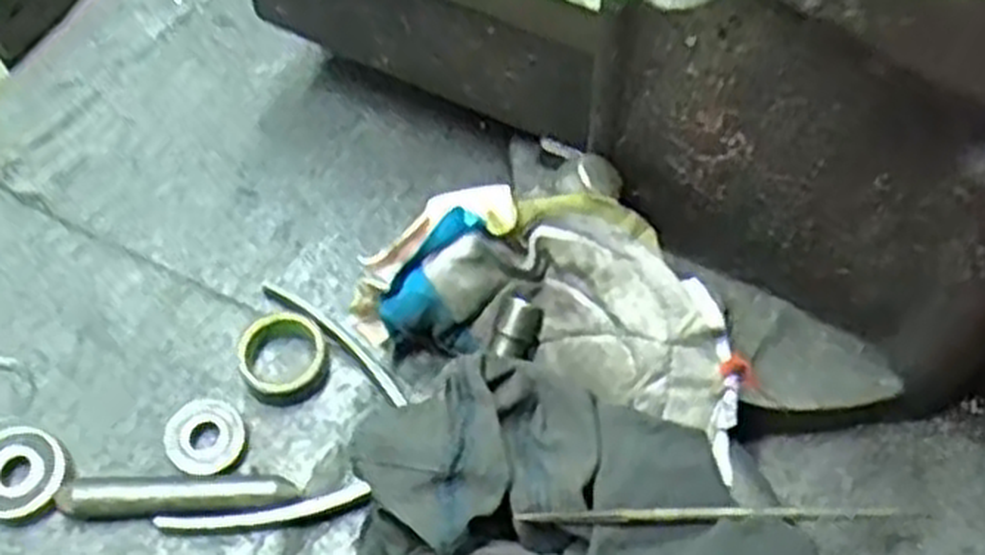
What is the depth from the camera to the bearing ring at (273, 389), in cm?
45.9
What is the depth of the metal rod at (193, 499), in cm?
43.5
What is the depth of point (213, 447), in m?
0.439
